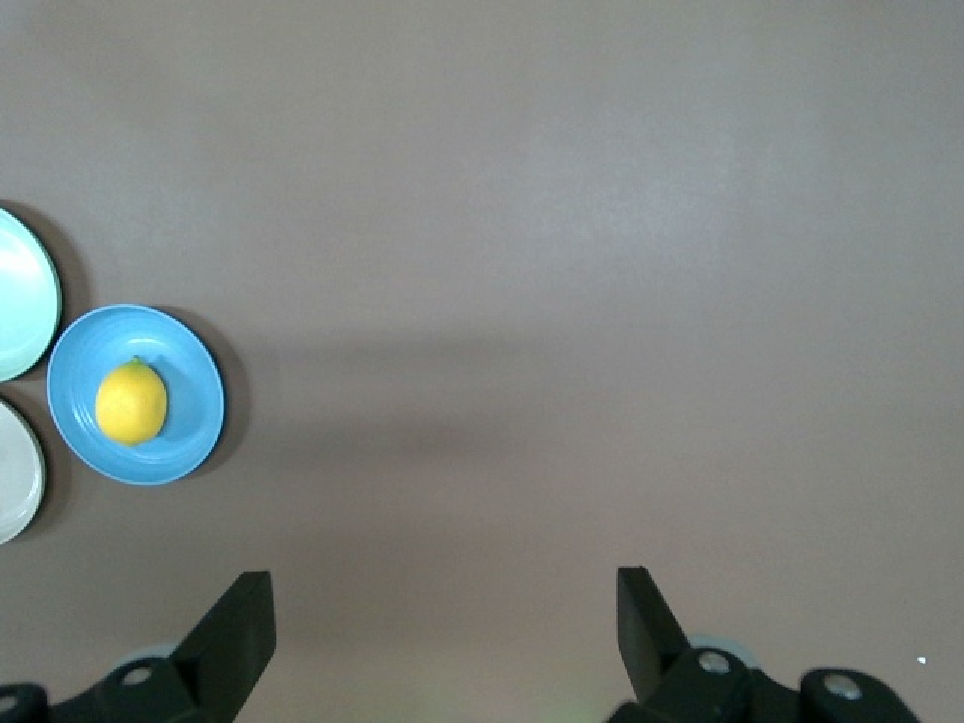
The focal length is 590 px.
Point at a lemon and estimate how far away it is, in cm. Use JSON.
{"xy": [131, 395], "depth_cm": 58.5}
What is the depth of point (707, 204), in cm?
56.6
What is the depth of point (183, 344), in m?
0.62
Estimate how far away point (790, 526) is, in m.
0.62
